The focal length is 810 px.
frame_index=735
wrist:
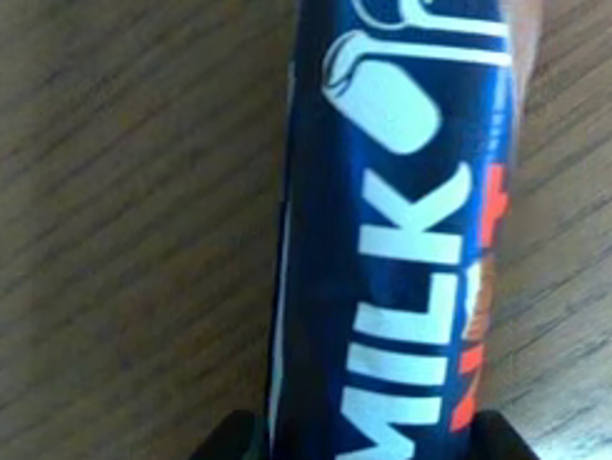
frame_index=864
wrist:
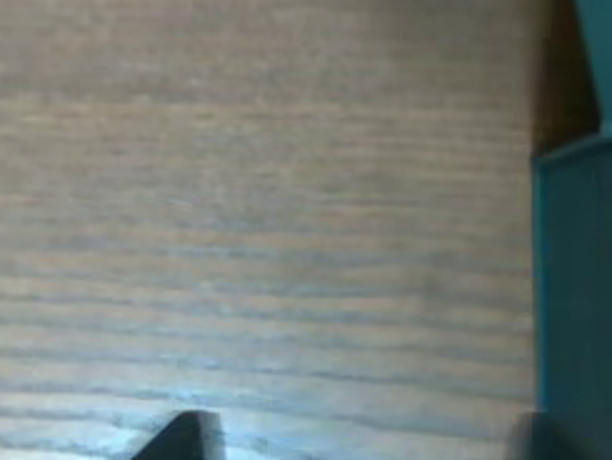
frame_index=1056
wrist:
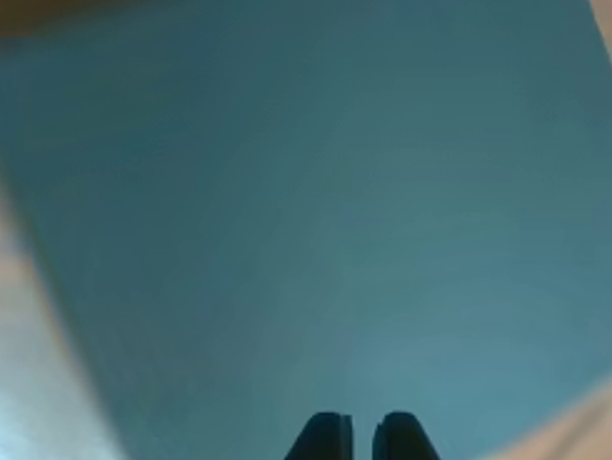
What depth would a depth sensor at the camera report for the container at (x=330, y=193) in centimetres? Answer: Somewhere near 25.7 cm.
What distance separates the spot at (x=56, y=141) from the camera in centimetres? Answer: Maybe 23.0 cm.
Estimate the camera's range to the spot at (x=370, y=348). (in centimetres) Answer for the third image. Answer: 26.7 cm or so.
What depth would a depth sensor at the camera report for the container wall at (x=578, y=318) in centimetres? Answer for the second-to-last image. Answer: The camera is 26.0 cm from the container wall at (x=578, y=318).
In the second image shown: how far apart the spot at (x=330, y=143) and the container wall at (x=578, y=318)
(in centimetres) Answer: About 10.9 cm, straight-line.
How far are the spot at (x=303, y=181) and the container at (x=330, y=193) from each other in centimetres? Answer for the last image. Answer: 1.0 cm or so.
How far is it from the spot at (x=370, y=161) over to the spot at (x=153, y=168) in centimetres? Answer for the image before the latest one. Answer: roughly 8.1 cm
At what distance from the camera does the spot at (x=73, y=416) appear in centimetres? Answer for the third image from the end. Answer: Approximately 10.4 cm.
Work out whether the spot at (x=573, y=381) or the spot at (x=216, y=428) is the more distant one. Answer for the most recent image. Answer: That's the spot at (x=573, y=381).
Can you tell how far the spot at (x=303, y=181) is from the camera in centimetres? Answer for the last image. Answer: That's 25.3 cm.
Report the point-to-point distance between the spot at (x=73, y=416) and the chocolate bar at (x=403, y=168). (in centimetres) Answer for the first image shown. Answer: Somewhere around 5.8 cm.
